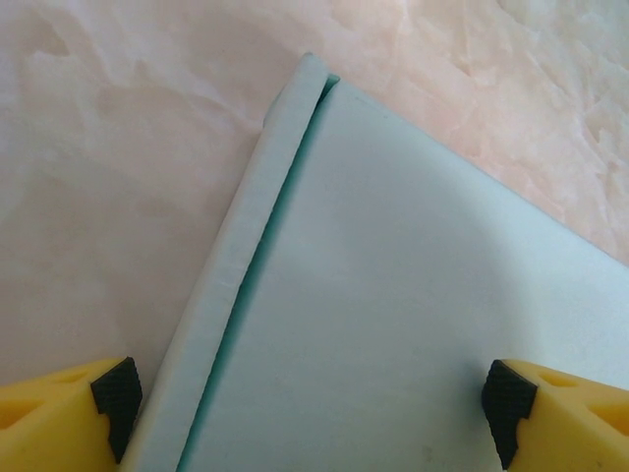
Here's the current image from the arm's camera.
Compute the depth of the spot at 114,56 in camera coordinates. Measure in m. That's 0.104 m.
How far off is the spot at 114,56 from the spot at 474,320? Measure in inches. Looks like 4.6 in.
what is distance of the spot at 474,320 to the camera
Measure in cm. The spot at 474,320 sits about 9.7 cm away.
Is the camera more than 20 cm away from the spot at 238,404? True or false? false
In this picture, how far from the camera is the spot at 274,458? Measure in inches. The spot at 274,458 sits about 3.2 in away.
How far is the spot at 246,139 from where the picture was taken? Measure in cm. About 11.7 cm.
